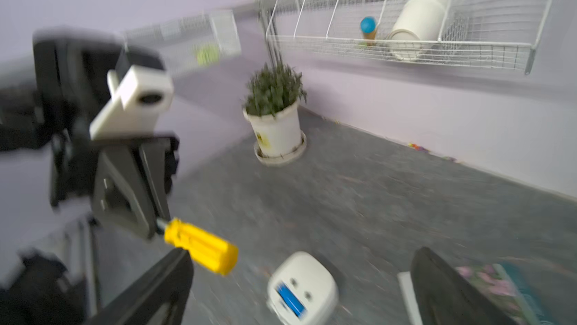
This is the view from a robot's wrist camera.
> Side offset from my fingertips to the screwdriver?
5.3 centimeters left
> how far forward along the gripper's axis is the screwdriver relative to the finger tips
About 3.2 centimeters
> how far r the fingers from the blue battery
About 31.5 centimeters
